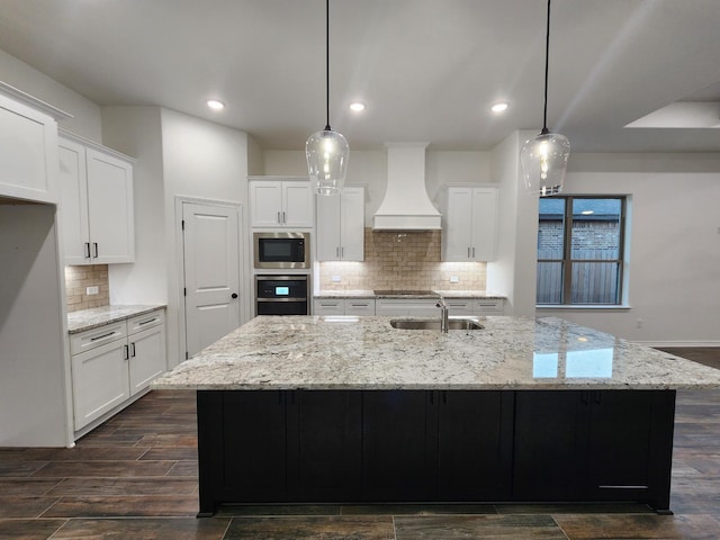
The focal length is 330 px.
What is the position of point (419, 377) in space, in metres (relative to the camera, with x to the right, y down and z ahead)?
(0.28, 0.50, 1.55)

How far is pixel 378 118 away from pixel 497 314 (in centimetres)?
281

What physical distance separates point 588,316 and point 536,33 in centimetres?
429

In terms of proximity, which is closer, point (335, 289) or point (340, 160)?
point (340, 160)

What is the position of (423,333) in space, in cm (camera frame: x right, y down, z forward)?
(45, 45, 235)

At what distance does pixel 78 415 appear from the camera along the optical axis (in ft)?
8.40

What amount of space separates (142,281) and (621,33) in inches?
184

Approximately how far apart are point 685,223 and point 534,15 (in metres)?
4.85

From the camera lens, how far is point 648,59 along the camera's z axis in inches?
100

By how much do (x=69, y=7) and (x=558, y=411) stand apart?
12.5ft

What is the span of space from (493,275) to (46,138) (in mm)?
4857

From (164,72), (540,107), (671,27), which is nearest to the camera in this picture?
(671,27)

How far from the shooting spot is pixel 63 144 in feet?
8.86

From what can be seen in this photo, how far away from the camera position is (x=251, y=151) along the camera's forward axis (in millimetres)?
4410

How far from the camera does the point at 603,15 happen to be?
6.88ft

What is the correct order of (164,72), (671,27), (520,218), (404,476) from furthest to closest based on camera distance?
(520,218) > (164,72) > (671,27) > (404,476)

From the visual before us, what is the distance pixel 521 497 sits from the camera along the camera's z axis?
186 centimetres

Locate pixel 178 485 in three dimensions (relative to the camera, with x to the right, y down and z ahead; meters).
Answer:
(-1.15, 1.36, 2.11)

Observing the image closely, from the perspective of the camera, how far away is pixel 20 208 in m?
2.38

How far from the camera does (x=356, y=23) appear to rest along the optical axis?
222 centimetres

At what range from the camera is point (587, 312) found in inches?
199

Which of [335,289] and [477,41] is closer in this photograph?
[477,41]

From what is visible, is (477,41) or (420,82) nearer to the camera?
(477,41)
